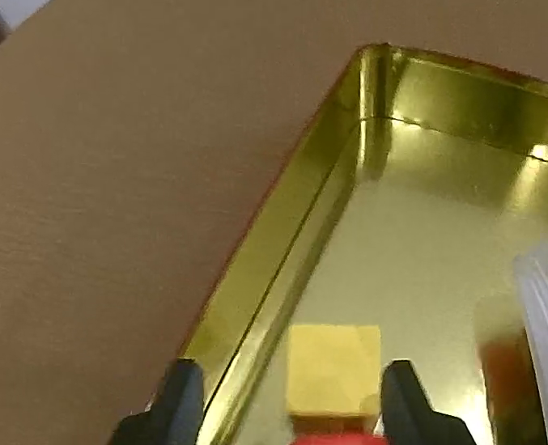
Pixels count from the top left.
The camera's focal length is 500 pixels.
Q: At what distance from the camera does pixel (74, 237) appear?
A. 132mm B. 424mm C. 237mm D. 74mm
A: C
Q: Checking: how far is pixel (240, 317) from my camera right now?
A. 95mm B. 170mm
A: B
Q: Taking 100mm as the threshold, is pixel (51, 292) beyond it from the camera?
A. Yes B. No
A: A
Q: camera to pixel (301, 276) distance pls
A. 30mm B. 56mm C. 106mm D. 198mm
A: D
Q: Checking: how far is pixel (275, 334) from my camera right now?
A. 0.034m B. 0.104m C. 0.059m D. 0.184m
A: D
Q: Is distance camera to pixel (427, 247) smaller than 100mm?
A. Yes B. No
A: B
